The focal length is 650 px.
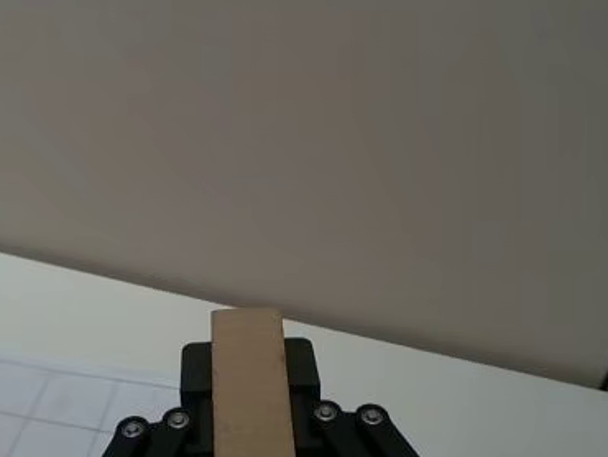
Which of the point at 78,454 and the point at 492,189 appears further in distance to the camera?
the point at 492,189

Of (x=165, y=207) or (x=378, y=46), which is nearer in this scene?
(x=378, y=46)

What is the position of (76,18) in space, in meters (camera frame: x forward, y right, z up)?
(0.350, -0.129, 0.119)

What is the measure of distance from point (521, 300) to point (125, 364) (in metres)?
0.234

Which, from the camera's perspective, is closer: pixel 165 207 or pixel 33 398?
pixel 33 398

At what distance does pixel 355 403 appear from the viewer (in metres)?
0.372

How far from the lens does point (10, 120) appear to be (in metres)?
0.391

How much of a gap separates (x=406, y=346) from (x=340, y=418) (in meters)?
0.286

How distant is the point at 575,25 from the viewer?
313 millimetres

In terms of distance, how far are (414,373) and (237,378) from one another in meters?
0.262

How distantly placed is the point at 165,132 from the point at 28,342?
0.488 feet

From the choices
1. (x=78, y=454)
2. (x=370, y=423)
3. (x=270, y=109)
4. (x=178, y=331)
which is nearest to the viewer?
(x=370, y=423)

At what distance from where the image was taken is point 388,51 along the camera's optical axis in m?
0.333

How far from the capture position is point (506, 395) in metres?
0.390

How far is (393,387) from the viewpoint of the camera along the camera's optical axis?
38.4cm

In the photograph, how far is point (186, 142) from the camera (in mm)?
379

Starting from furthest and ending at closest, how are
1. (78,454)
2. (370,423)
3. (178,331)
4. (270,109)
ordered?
1. (178,331)
2. (270,109)
3. (78,454)
4. (370,423)

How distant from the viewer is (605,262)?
0.375 m

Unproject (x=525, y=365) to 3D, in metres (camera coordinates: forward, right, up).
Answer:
(0.418, 0.135, -0.084)

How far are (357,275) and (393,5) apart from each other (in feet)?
0.536

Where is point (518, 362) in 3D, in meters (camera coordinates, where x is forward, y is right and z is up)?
(0.417, 0.131, -0.082)

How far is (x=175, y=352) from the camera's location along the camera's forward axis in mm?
381
